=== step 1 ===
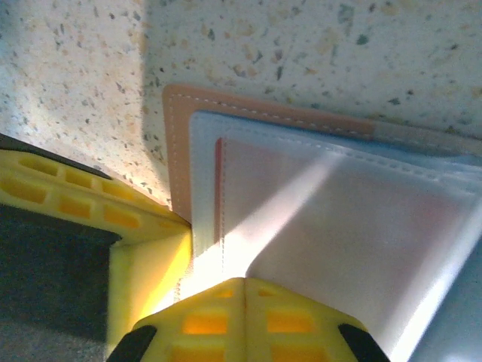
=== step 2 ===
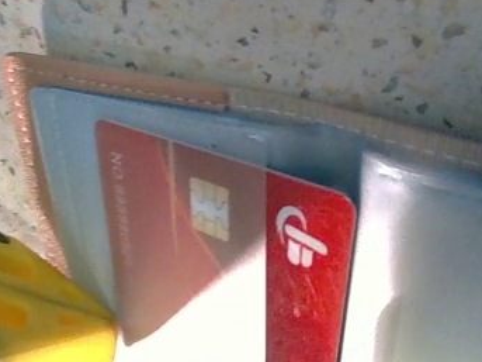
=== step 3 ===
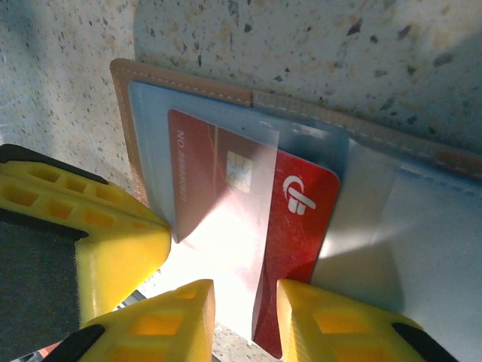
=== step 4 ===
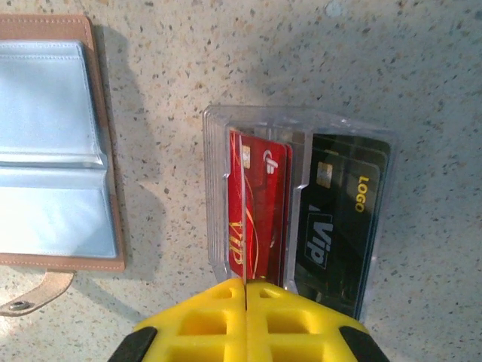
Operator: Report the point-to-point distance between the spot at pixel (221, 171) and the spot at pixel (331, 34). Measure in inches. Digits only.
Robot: 3.7
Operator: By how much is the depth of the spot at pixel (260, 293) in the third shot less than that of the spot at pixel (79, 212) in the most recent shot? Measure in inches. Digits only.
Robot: 3.2
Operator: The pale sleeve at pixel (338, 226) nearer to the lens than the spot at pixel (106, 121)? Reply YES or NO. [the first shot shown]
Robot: YES
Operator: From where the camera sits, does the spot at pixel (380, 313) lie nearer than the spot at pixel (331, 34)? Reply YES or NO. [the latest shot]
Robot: NO
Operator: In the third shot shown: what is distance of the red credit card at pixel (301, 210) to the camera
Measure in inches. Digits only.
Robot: 3.0
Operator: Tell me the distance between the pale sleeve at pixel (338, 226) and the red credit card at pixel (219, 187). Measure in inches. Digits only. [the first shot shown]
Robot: 1.4
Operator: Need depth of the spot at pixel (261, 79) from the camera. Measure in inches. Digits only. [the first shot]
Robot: 2.9
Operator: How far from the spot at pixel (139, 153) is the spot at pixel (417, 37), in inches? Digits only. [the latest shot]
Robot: 6.5
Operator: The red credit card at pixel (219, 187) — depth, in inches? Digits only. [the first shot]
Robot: 3.4
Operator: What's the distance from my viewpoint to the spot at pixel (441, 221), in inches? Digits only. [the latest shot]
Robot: 7.2
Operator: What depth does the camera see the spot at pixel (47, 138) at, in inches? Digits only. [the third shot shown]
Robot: 7.5
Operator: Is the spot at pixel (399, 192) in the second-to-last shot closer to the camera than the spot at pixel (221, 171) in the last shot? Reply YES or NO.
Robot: YES
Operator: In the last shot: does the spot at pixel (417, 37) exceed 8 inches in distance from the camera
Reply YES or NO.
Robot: NO
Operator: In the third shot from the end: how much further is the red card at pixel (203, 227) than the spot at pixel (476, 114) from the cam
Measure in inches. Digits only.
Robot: 1.2
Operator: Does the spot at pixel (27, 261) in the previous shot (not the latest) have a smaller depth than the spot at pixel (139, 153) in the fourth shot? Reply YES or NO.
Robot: YES
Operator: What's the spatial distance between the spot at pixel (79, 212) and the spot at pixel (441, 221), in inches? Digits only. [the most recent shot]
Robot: 9.0
